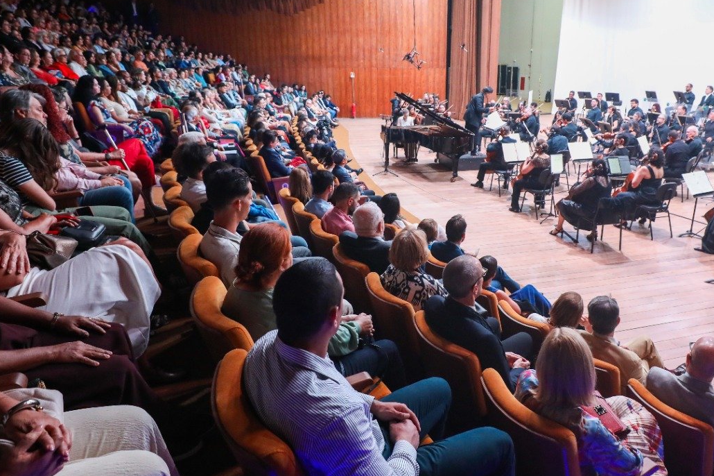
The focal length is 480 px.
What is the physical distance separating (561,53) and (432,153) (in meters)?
10.6

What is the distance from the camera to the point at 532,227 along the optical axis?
241 inches

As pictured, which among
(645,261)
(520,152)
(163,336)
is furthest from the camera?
(520,152)

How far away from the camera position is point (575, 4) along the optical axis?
54.6ft

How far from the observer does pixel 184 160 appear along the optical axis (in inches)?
150

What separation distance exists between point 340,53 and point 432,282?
52.8 feet

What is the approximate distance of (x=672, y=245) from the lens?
17.6 feet

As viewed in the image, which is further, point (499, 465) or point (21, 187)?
point (21, 187)

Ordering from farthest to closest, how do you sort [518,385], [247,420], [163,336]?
[163,336]
[518,385]
[247,420]

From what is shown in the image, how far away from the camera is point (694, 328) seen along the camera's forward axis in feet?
12.0

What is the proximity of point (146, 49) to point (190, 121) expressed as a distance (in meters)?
7.49

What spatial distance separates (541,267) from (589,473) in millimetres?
3369

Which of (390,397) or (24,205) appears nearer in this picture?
(390,397)

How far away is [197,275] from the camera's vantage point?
7.98 ft

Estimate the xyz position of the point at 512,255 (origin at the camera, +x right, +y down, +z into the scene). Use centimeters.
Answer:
(175, 18, 523)

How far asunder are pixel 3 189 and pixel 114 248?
89 centimetres

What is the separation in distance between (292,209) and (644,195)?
4.11 m

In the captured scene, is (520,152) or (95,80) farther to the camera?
(520,152)

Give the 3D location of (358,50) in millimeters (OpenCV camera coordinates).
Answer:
(129, -6787, 17080)

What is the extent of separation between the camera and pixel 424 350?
7.28 ft

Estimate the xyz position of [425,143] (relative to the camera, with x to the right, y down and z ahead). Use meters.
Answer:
(1.36, -1.85, 9.15)

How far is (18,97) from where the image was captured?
11.3 feet

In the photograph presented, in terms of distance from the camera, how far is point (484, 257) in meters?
3.22
